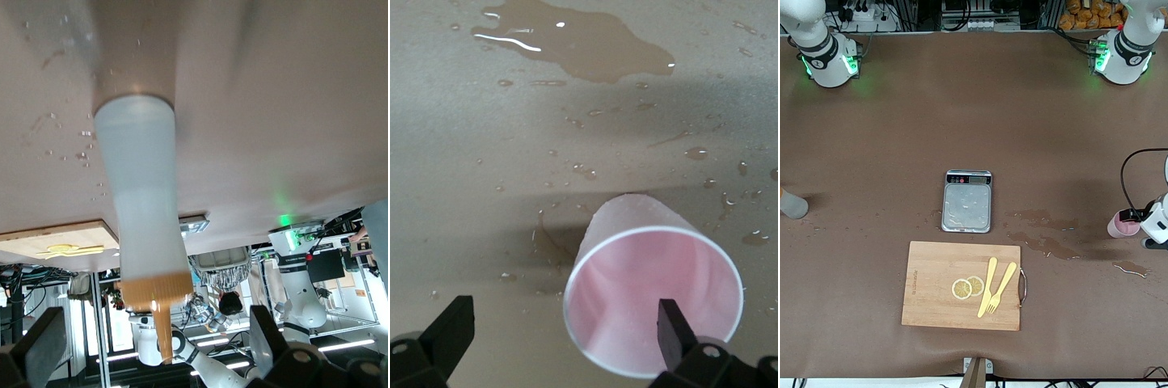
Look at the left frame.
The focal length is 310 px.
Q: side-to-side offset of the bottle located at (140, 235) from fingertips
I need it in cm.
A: Left 1.6 centimetres
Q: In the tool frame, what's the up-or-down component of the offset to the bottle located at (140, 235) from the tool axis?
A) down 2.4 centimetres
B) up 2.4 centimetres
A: B
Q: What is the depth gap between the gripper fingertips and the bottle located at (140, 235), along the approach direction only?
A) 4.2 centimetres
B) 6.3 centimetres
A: B
